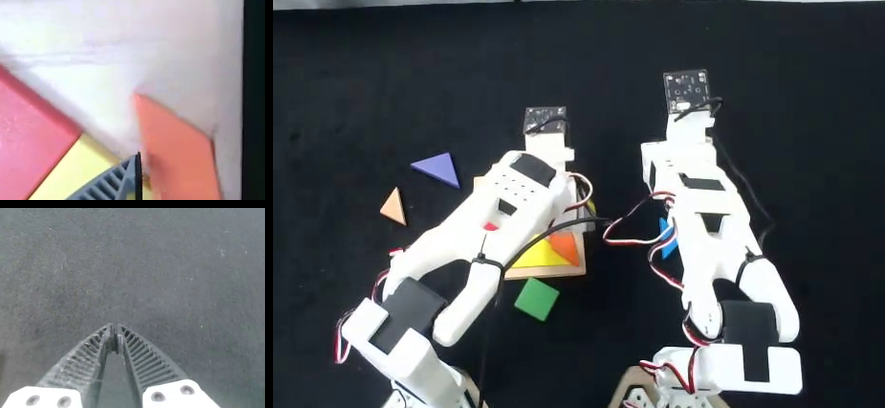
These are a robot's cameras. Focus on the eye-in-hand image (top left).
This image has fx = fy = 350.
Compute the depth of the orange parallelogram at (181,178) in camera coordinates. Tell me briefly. That's 139 mm.
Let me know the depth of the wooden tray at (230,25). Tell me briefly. About 124 mm.
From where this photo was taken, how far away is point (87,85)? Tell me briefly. About 132 mm.
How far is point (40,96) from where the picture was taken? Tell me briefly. Point (40,96) sits about 132 mm away.
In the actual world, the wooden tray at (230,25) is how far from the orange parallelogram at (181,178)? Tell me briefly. It comes to 62 mm.
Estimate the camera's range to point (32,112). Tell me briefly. The depth is 127 mm.
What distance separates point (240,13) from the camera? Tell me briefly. About 122 mm from the camera.
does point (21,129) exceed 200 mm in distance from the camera nope
